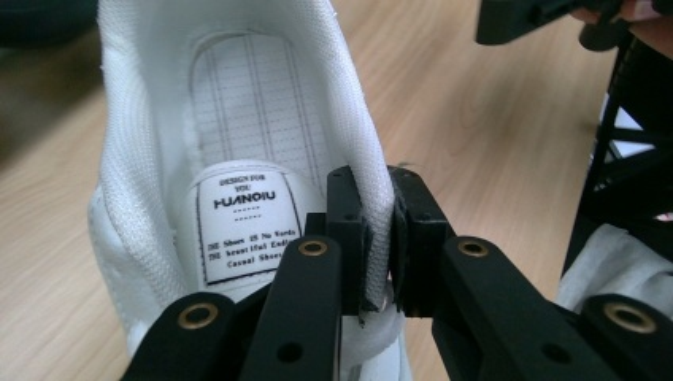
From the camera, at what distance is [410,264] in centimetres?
7.9

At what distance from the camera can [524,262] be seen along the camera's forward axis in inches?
10.12

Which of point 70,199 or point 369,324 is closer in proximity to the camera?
point 369,324

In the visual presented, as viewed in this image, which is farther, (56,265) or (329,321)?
(56,265)

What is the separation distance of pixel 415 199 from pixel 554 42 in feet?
1.23

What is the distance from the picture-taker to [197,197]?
0.11 meters

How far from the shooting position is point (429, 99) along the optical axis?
10.56 inches

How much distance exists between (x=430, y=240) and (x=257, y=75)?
120mm

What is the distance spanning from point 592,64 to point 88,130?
46.2 cm

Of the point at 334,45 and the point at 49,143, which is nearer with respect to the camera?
the point at 334,45

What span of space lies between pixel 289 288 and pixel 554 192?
30.1cm

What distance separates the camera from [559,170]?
0.987 feet

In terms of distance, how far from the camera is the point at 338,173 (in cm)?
10.4

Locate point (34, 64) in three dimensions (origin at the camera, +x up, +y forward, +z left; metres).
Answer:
(0.065, 0.176, 0.155)

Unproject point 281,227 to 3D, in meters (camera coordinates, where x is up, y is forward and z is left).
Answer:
(-0.012, 0.107, 0.017)

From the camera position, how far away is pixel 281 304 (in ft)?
0.19

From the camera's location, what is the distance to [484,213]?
0.26 m

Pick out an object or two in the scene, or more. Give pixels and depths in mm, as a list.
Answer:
- insole label (248, 230): 104 mm
